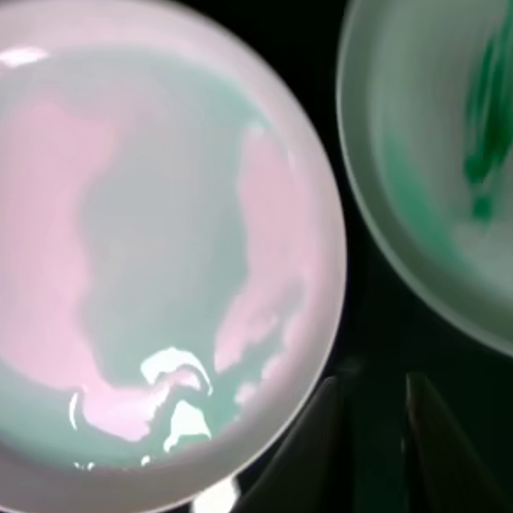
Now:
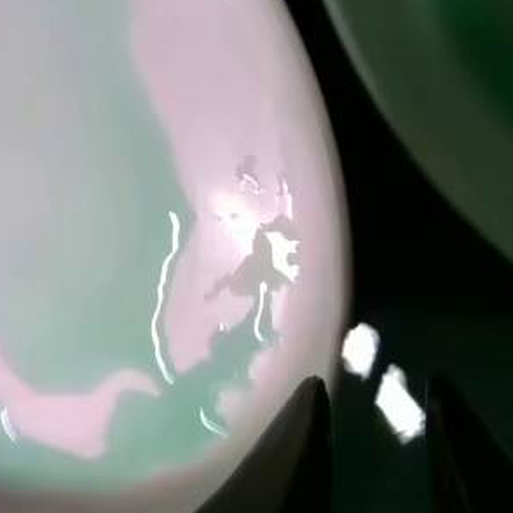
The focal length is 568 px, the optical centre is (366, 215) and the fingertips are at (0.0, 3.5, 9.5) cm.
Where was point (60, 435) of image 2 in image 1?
[116, 422]
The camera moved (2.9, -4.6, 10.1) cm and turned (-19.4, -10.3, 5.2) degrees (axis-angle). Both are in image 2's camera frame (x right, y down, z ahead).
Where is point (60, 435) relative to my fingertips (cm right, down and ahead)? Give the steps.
Same point in image 1: (116, 422)
Lens distortion: small
Corrected for the turn = (116, 422) rotated by (19.4, 10.3, -5.2) degrees = (251, 230)
Shift in y = 230 - 435 = -205 px
Pixels from centre = 230 - 215 = 15 px
Depth = (focal length * move down - pixels from centre * move ahead) / shift = (568 * (-4.6) - 15 * 10.1) / (-205) = (-2612.8 - 151.5) / (-205) = -2764.3 / (-205) = 13.5 cm
Right of the camera = (x - centre x) * depth / focal length = (60 - 366) * 13.5 / 568 = -7.3 cm
Down from the camera = (y - centre y) * depth / focal length = (435 - 215) * 13.5 / 568 = 5.2 cm
From the fingertips = (right, down, depth) - fingertips = (-7.3, 5.2, 13.5) - (0.0, 3.5, 9.5) = (-7.3, 1.7, 4.0) cm
If I closed now, would that point be between the fingertips? no
